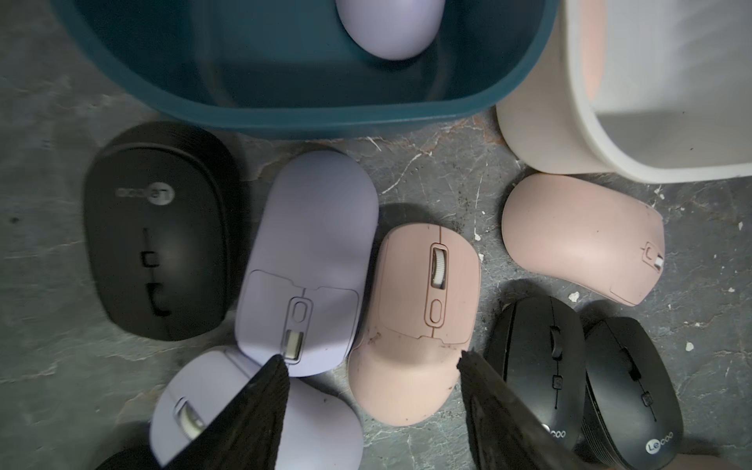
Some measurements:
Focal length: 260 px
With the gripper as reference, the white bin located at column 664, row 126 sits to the right.
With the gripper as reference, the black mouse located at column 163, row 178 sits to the left.
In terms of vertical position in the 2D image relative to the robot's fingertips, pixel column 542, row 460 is further down.
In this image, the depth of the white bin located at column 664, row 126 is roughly 0.180 m.
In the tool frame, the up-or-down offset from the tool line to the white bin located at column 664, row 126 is 0.063 m up.
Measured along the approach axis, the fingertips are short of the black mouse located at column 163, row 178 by 0.044 m.
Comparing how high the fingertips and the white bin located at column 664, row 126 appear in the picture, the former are lower.
